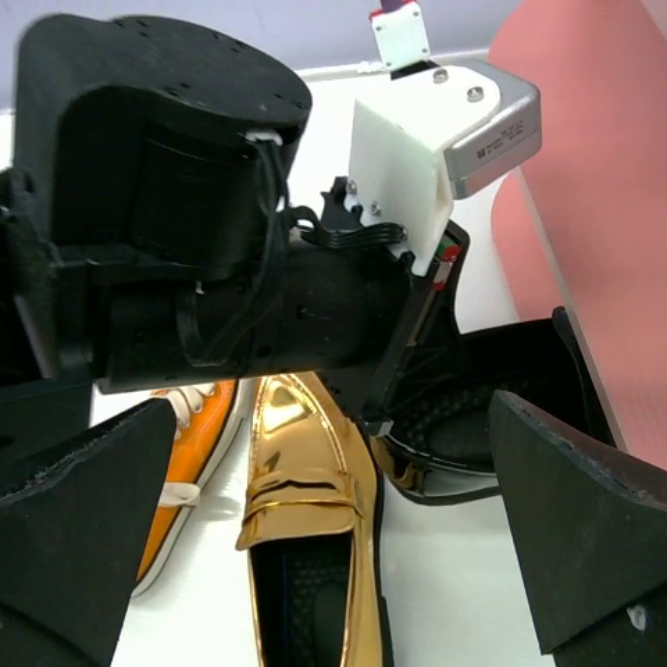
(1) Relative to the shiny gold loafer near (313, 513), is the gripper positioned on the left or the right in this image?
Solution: right
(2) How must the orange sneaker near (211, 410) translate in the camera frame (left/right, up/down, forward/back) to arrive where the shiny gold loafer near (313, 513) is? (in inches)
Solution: right: 3.6, then down: 2.2, then back: 3.9
